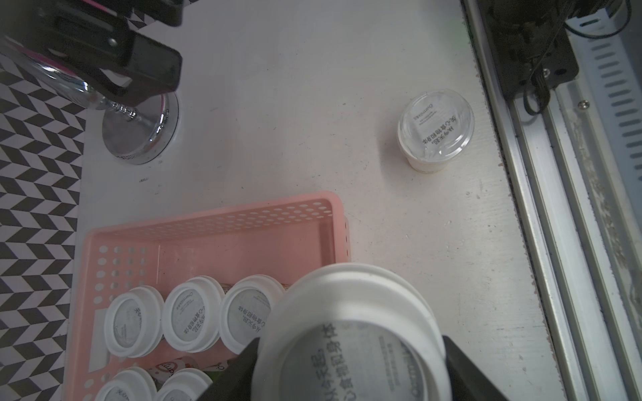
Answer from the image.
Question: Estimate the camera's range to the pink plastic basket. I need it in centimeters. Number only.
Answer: 30.3

